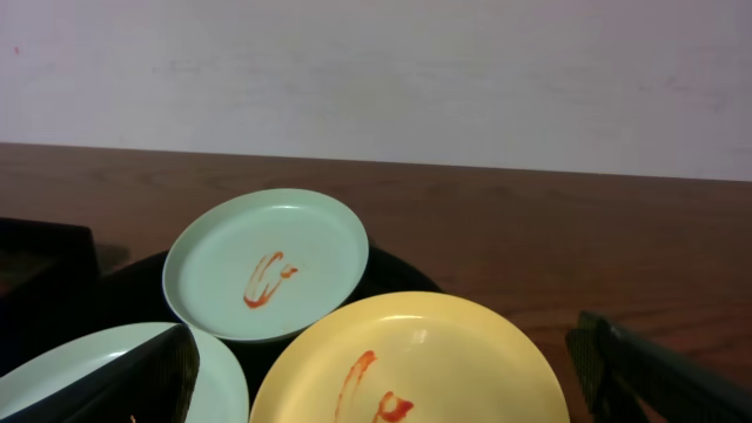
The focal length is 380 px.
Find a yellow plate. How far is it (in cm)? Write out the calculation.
Position in the image: (414, 357)
Opposite edges: (280, 357), (543, 357)
Apparent span = 543 − 280 = 263 px
Actual span ≈ 17.9 cm
Distance from the camera = focal length × actual span ÷ apparent span = 380 × 17.9 ÷ 263 = 25.9 cm
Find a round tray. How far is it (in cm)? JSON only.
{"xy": [123, 301], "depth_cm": 33.9}
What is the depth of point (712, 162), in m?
0.565
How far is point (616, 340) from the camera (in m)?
0.078
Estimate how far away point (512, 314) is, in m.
0.335
